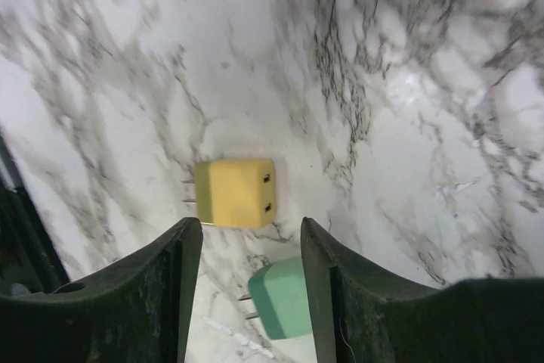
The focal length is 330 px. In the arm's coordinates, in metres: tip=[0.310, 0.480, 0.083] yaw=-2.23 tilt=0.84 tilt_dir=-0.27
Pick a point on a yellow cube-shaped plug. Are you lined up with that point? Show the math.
Yellow cube-shaped plug: at (236, 200)
Spot straight below the gripper: (292, 202)
Gap right in the image ≈ -0.026 m
Gap up in the image ≈ 0.004 m
Image right, in the arm's axes = (cos(yaw), sin(yaw)) = (cos(-2.23), sin(-2.23)) = (-0.612, -0.790)
Image up, in the arm's axes = (-sin(yaw), cos(yaw)) = (0.790, -0.612)
Move = gap right × image right + gap up × image up = -0.026 × (-0.612, -0.790) + 0.004 × (0.790, -0.612) = (0.019, 0.018) m
Target = tip + move = (0.310, 0.480) + (0.019, 0.018) = (0.329, 0.498) m
Distance to move = √(0.019² + 0.018²) = 0.026 m
Lined up (within 0.02 m)? 0.026 ≥ 0.02, so no
